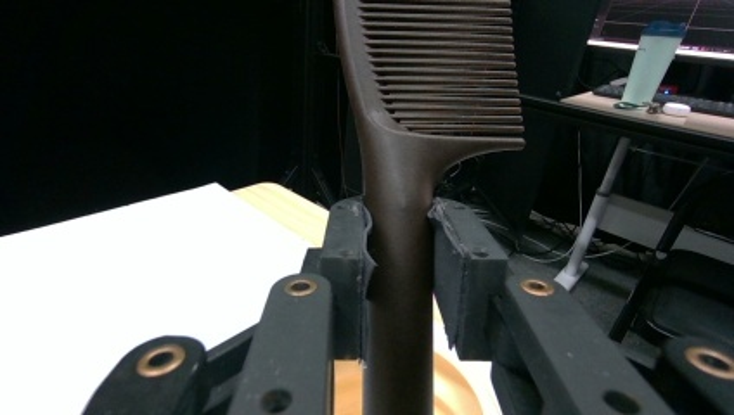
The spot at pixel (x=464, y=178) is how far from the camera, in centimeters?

190.1

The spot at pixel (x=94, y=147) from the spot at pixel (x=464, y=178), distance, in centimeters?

152.1

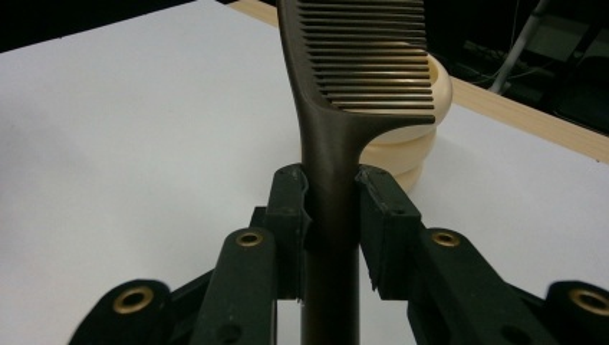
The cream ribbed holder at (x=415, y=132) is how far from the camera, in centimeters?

19.4

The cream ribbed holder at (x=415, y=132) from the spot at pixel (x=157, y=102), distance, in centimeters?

27.3

